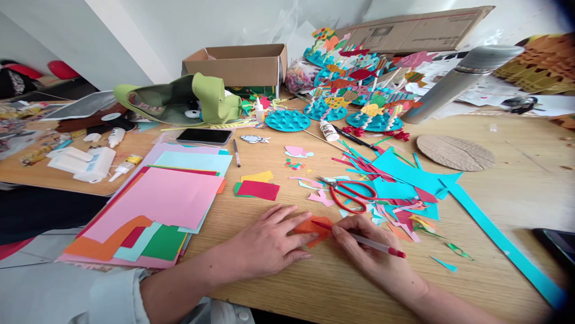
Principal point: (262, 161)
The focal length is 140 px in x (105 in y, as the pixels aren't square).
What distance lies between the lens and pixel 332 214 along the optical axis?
0.271m

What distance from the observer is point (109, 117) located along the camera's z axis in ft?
1.551

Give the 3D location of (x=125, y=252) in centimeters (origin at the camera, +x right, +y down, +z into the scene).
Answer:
(-24.1, 21.2, 24.7)

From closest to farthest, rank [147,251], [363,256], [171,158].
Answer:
[363,256], [147,251], [171,158]

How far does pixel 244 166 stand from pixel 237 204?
0.121 metres

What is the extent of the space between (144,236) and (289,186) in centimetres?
30.7

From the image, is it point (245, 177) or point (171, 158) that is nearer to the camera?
point (245, 177)

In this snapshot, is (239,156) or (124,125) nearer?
(239,156)

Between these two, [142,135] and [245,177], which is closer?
[245,177]

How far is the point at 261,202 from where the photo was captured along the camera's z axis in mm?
296

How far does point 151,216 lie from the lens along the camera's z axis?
286 millimetres

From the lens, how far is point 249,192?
0.311 metres

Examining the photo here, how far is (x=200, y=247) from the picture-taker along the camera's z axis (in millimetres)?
251

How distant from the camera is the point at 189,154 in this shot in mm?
396

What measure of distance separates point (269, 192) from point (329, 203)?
12.2cm

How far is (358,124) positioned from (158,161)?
596 millimetres

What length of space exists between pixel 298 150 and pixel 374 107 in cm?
25.0

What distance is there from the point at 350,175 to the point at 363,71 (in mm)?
411

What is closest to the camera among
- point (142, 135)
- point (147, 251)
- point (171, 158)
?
point (147, 251)

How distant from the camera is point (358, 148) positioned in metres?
0.373

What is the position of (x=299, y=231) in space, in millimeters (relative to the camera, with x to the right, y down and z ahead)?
(67, 168, 253)

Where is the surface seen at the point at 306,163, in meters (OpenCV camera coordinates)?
(0.111, 0.005, 0.354)

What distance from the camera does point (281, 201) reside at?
0.293m
